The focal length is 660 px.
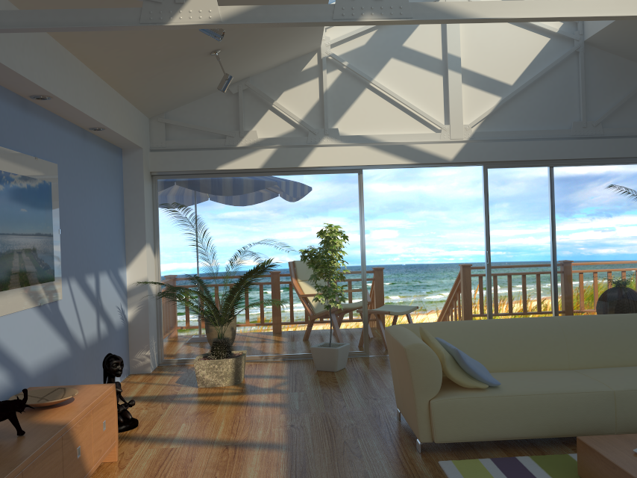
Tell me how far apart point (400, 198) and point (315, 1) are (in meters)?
8.44

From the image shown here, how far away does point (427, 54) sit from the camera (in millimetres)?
6994

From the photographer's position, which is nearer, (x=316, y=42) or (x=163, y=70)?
(x=163, y=70)

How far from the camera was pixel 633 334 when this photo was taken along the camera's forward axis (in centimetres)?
455

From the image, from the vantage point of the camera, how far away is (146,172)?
21.7 feet

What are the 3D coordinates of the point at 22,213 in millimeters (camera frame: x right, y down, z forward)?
(-1770, -150, 3956)

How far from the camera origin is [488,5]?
2.97 meters

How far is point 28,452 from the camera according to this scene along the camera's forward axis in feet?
8.77

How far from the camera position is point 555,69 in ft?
23.2

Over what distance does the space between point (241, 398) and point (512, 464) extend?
241 centimetres

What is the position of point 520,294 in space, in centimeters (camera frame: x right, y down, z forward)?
(214, 59, 702)

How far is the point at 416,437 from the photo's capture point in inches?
164

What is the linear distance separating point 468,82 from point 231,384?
3.94 meters

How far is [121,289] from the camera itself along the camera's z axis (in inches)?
246

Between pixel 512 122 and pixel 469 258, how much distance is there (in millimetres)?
6719

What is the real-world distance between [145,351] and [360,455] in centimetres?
324

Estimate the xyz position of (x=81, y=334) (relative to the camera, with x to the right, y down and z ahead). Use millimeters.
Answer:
(-1796, 721, 5019)

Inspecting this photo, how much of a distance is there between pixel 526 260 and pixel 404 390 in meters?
3.43

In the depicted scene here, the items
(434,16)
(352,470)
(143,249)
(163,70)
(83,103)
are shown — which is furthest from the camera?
(143,249)

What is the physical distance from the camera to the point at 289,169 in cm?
687

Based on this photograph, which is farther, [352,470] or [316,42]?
[316,42]

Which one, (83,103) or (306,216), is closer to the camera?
(83,103)

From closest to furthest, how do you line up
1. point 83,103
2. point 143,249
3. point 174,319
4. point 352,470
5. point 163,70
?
point 352,470 → point 83,103 → point 163,70 → point 143,249 → point 174,319
